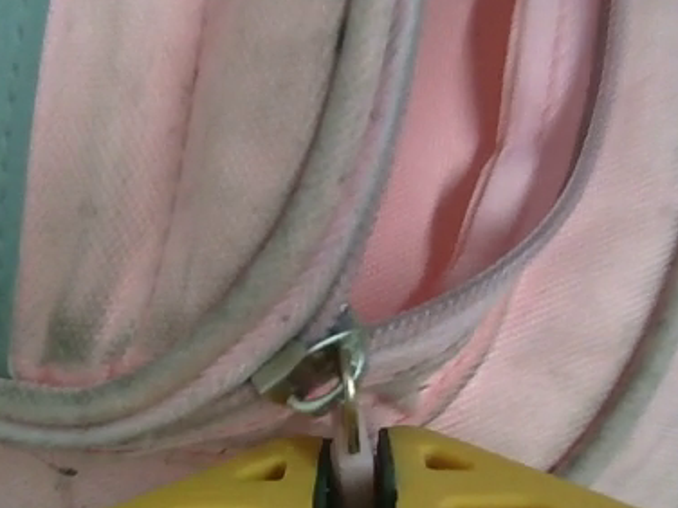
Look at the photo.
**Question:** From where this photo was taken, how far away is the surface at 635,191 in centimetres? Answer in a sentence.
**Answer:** Its depth is about 11.5 cm.

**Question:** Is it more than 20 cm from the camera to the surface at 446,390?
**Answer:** No

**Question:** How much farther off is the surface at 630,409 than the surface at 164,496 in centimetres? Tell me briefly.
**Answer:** About 3.7 cm further away.

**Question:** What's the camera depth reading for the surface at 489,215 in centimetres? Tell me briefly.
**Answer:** Around 11.0 cm.

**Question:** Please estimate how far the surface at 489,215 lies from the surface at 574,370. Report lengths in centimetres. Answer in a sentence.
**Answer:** My estimate is 2.7 cm.

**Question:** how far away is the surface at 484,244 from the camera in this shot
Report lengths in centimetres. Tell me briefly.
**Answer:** Depth: 10.8 cm.

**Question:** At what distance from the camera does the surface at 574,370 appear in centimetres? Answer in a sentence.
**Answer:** The depth is 11.0 cm.

